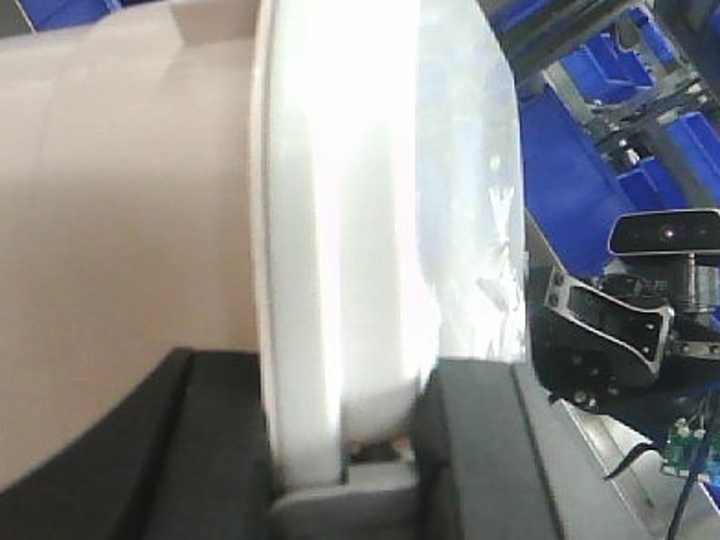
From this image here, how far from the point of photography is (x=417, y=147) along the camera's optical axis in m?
0.122

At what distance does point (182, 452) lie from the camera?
8.8 centimetres

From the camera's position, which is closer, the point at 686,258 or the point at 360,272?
the point at 360,272

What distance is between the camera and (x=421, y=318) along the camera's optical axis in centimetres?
10.4

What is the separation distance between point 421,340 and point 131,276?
3.6cm

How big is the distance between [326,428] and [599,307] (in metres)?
0.367

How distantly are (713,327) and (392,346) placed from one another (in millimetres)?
404

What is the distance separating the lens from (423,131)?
0.414 feet

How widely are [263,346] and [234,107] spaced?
3.0 centimetres

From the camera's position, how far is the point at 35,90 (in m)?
0.125

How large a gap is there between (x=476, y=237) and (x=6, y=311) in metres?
0.077

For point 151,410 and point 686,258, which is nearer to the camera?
point 151,410

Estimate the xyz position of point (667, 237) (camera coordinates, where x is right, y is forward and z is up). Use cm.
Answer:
(15.7, 47.3, 1.7)

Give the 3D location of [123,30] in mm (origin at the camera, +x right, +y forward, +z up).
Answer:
(-35, 131, 35)

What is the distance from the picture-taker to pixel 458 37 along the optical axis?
0.474 feet

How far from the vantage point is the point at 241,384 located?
99mm

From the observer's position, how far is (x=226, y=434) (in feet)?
0.299

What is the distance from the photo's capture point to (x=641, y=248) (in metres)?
0.479

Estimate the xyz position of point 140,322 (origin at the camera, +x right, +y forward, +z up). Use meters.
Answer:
(-0.027, 0.110, -0.006)

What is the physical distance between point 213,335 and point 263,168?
0.026m

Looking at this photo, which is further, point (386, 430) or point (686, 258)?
point (686, 258)
